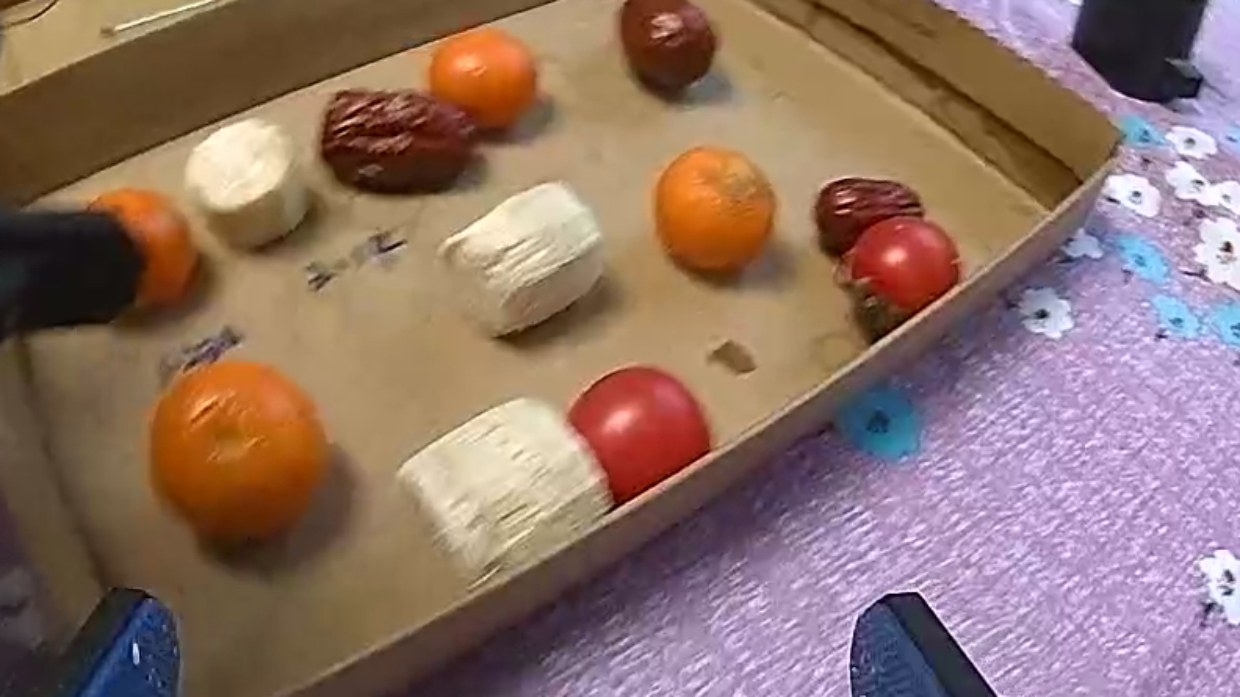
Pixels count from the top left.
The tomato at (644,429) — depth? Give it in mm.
187 millimetres or so.
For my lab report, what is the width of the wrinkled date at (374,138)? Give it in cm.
2.8 centimetres wide.
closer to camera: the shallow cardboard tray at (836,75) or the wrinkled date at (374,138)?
The wrinkled date is nearer.
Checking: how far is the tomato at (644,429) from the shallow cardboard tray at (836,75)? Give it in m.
0.194 metres
